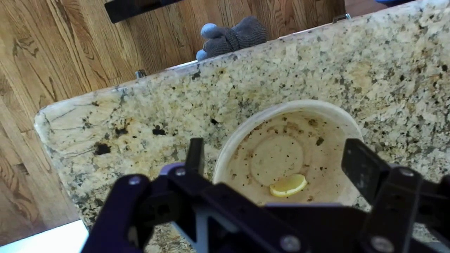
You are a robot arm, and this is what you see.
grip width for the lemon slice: 2.6 cm
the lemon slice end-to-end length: 5.5 cm
